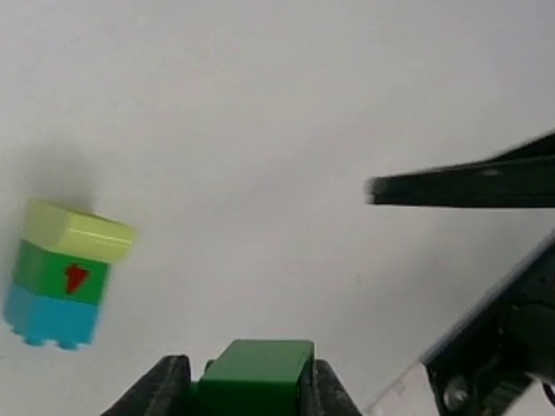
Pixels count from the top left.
The true width of the small green brick at x=45, y=274 is 1.9 centimetres.
The longest visible dimension of the small green brick at x=45, y=274 is 4.1 centimetres.
The photo places the small green brick at x=45, y=274 at a depth of 28.5 centimetres.
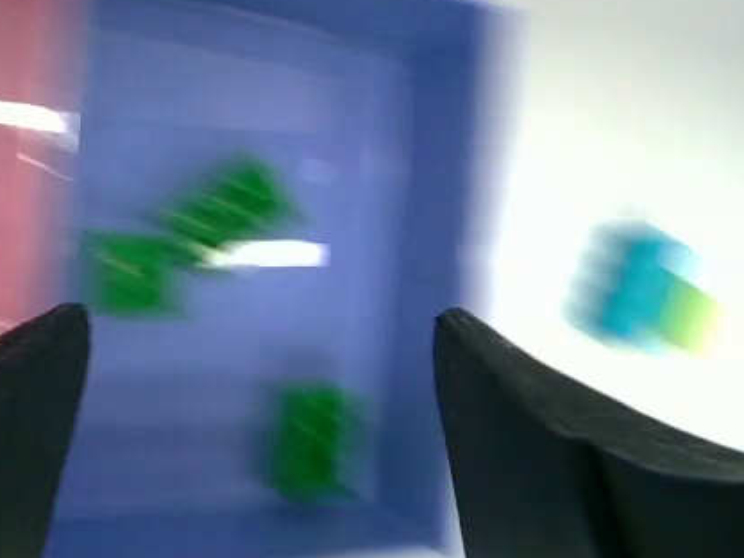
The true width of the green lego at x=131, y=265 is 3.1 centimetres.
The photo places the green lego at x=131, y=265 at a depth of 27.0 centimetres.
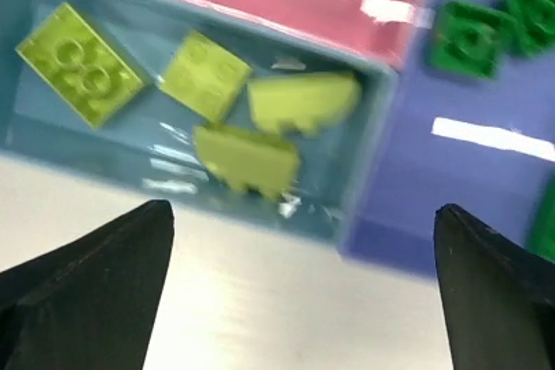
The photo places the green lego at x=96, y=79 at a depth of 24.4 centimetres.
